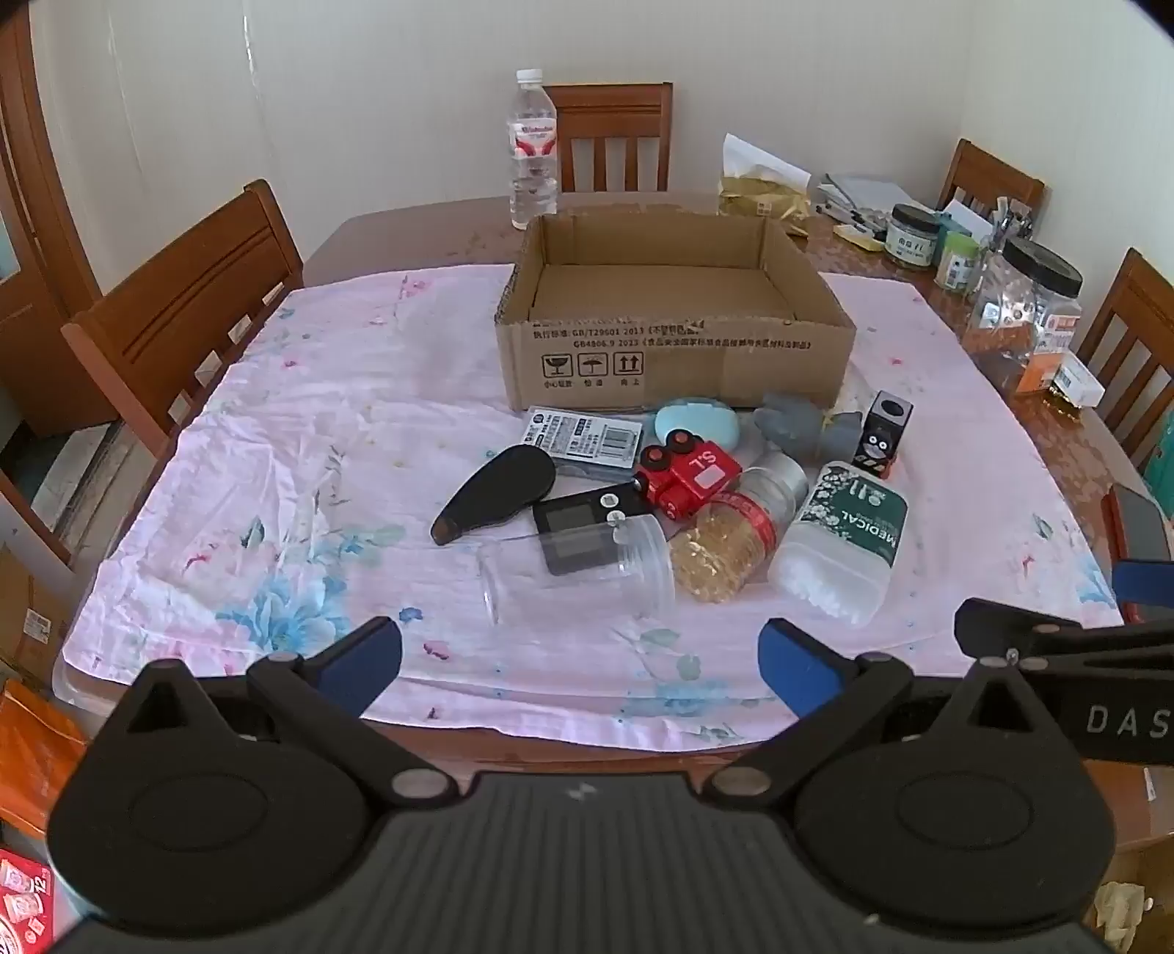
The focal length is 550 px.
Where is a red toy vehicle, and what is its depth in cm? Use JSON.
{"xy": [679, 475], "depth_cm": 31.2}
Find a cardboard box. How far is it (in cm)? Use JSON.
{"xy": [760, 332], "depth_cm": 33.7}
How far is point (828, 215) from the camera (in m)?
0.71
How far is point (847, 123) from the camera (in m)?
1.13
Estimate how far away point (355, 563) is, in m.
0.30
